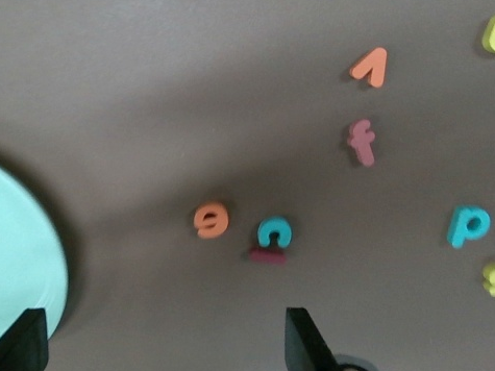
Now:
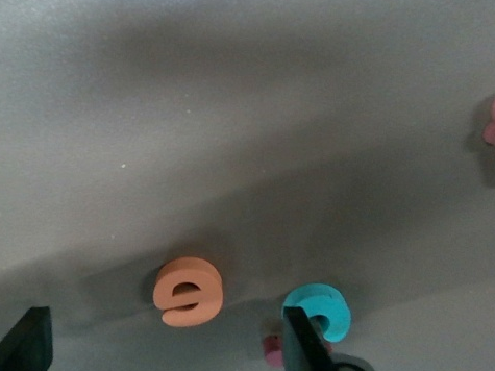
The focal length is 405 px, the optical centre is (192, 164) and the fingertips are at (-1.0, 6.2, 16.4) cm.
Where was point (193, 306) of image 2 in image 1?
[213, 226]
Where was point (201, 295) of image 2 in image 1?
[217, 220]
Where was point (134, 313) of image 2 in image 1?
[182, 231]
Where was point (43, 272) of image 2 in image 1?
[137, 207]
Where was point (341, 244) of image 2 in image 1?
[286, 195]
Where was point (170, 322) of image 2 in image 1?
[201, 235]
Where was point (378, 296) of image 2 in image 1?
[305, 223]
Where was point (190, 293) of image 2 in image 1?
[211, 219]
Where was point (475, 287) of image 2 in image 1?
[353, 220]
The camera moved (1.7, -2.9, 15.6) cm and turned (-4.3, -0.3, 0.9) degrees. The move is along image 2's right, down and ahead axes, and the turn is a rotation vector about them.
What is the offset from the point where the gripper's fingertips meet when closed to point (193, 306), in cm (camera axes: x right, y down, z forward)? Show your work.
Match in image 1: (213, 226)
Lens distortion: small
Without the rotation = (213, 226) rotated by (4.3, 0.3, -0.9) degrees = (216, 195)
Disparity in y = 195 - 306 = -111 px
Pixels from centre = 195 - 164 = 31 px
Depth = (focal length · move down - pixels from centre · move ahead) / disparity = (405 · (-2.9) - 31 · 15.6) / (-111) = (-1174.5 - 483.6) / (-111) = -1658.1 / (-111) = 14.9 cm
Right of the camera = (x - centre x) · depth / focal length = (193 - 192) · 14.9 / 405 = 0.0 cm
Down from the camera = (y - centre y) · depth / focal length = (306 - 164) · 14.9 / 405 = 5.2 cm
From the fingertips = (right, down, depth) - fingertips = (0.0, 5.2, 14.9) - (-1.0, 6.2, 16.4) = (1.0, -1.0, -1.5) cm
Between the fingers? maybe
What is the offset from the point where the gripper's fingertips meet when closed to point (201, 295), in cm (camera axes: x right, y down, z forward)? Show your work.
Match in image 1: (217, 220)
Lens distortion: small
Without the rotation = (217, 220) rotated by (4.3, 0.3, -0.9) degrees = (220, 189)
Disparity in y = 189 - 295 = -106 px
Pixels from centre = 189 - 164 = 25 px
Depth = (focal length · move down - pixels from centre · move ahead) / disparity = (405 · (-2.9) - 25 · 15.6) / (-106) = (-1174.5 - 390) / (-106) = -1564.5 / (-106) = 14.8 cm
Right of the camera = (x - centre x) · depth / focal length = (201 - 192) · 14.8 / 405 = 0.3 cm
Down from the camera = (y - centre y) · depth / focal length = (295 - 164) · 14.8 / 405 = 4.8 cm
From the fingertips = (right, down, depth) - fingertips = (0.3, 4.8, 14.8) - (-1.0, 6.2, 16.4) = (1.3, -1.4, -1.6) cm
Between the fingers? maybe
